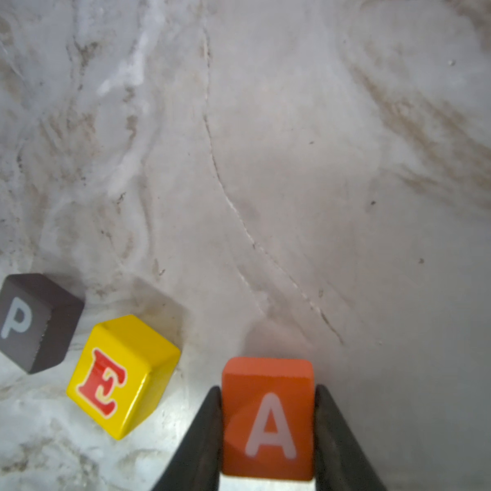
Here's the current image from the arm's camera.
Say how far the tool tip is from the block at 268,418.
1.1 centimetres.
